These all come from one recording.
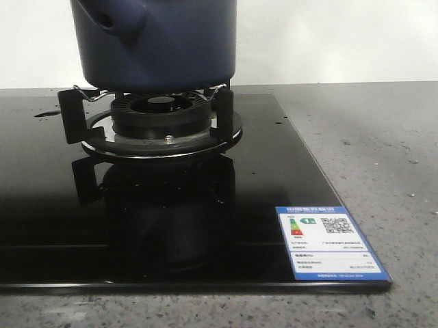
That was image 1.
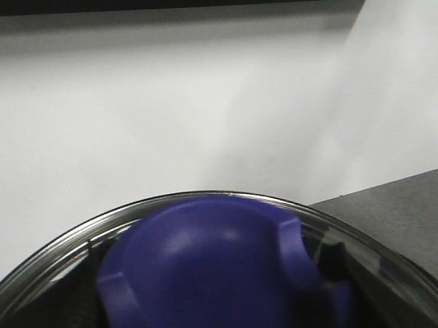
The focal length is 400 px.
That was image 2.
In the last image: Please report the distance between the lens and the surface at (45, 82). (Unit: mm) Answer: 370 mm
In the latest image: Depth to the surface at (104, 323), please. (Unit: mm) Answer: 102 mm
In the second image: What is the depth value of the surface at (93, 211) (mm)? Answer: 459 mm
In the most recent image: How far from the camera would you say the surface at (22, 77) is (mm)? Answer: 359 mm
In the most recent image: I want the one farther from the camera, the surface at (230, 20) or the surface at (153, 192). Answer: the surface at (153, 192)
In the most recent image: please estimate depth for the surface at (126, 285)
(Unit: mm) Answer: 94 mm
